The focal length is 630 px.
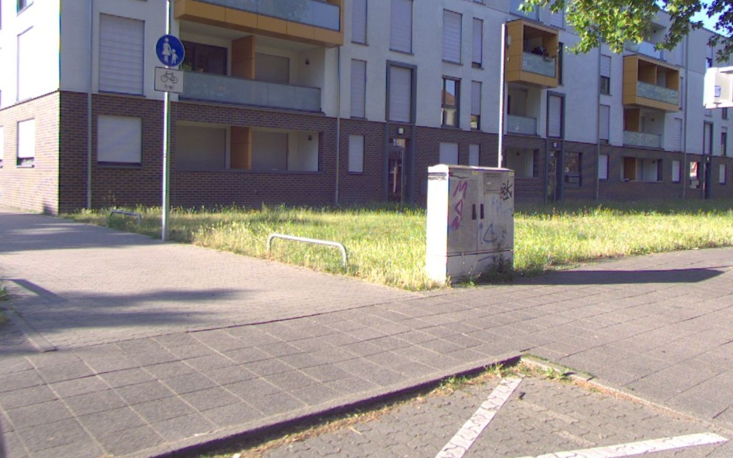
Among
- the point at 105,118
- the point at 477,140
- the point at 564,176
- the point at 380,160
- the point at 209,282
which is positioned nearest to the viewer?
the point at 209,282

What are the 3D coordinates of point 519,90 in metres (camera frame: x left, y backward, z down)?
(-8.41, -34.37, -7.31)

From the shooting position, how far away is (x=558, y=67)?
32.6 metres

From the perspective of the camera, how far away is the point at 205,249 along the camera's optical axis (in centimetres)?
1055

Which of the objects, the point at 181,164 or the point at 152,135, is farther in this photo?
the point at 181,164

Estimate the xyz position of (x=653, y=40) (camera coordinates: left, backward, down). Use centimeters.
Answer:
(-670, -1464, -424)

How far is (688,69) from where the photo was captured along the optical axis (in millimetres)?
45022

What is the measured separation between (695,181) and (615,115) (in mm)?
12829

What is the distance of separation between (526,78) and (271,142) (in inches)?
541

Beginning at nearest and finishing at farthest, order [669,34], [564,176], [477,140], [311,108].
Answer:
[311,108] < [477,140] < [564,176] < [669,34]

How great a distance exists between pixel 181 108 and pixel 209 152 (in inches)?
119

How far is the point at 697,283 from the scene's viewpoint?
28.4 feet

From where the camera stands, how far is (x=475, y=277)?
26.8ft

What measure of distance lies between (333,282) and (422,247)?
1.56 m

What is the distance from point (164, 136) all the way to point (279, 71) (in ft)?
21.3

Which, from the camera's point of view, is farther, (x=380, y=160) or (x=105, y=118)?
(x=380, y=160)

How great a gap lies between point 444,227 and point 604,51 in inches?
1333

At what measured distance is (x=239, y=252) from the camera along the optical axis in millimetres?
10254

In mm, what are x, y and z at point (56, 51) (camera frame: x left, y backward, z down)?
(8847, -17545, -4852)

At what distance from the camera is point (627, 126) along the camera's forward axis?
4221cm

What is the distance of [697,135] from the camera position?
4655 centimetres

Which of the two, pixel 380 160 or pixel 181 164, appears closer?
pixel 181 164

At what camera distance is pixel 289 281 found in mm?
7436
